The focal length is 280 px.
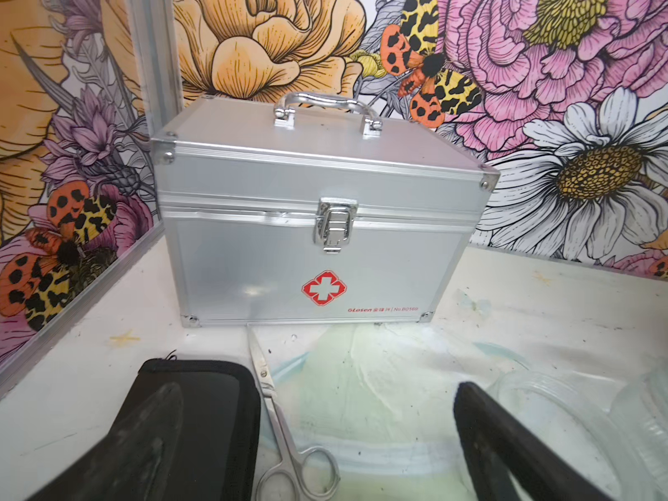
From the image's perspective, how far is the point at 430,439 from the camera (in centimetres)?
21.1

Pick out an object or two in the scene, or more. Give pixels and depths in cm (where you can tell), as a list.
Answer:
- silver metal case [316,225]: 20.6 cm
- black pouch [207,412]

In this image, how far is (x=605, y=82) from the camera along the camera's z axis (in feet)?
1.198

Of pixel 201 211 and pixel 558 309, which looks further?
pixel 558 309

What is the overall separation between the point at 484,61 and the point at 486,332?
0.308 meters

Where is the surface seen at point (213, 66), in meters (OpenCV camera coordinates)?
(-0.155, -0.221, 0.348)

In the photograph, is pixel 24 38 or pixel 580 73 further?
pixel 580 73

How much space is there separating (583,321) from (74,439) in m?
0.502

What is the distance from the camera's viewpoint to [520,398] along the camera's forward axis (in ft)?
0.833

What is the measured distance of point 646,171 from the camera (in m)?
0.421

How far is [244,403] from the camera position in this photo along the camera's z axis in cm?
18.6

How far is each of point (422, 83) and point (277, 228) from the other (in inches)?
11.65

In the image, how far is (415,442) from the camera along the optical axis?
208mm

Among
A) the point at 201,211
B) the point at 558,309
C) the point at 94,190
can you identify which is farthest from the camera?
the point at 558,309

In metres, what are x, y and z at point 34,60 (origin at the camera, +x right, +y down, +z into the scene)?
(-0.247, -0.147, 0.216)

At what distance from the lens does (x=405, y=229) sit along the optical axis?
0.227 metres

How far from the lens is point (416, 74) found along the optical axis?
0.360 metres
